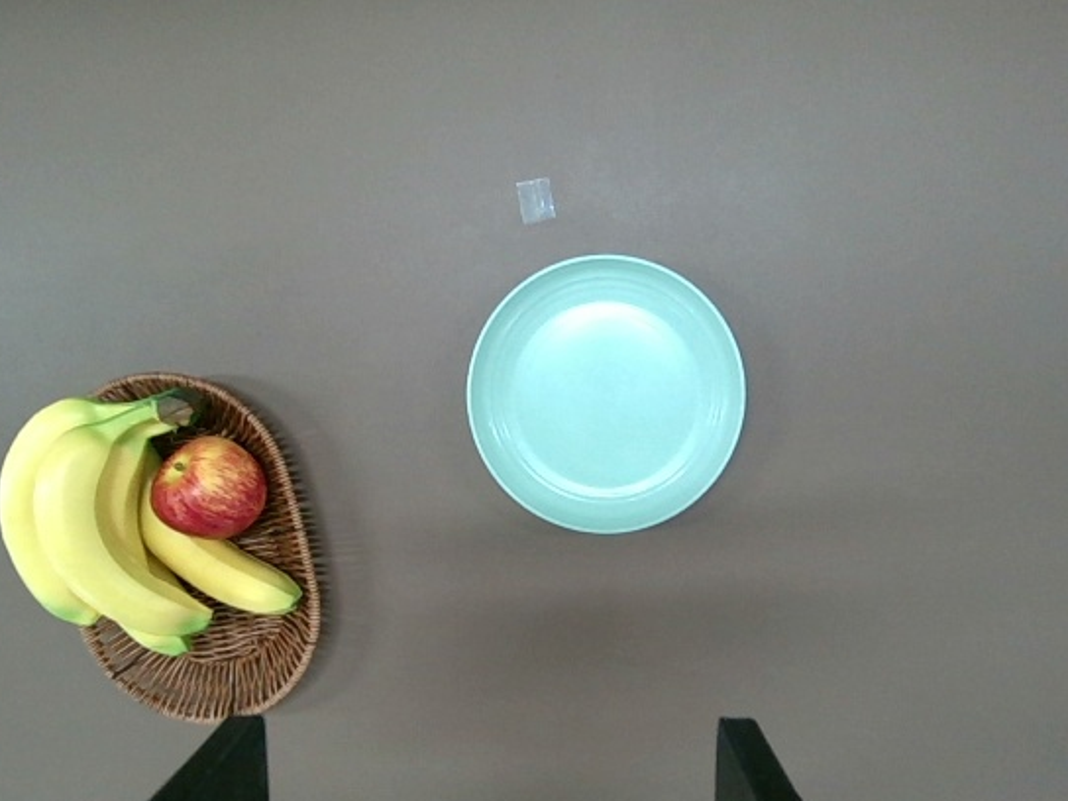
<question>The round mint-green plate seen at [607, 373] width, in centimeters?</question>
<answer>Somewhere near 19.6 centimeters.</answer>
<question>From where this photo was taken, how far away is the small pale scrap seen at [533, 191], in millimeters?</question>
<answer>The small pale scrap seen at [533, 191] sits about 549 millimeters away.</answer>
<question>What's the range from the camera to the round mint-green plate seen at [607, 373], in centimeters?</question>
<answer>Approximately 55.5 centimeters.</answer>
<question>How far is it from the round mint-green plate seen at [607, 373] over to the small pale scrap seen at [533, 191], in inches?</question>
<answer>roughly 5.6 inches</answer>
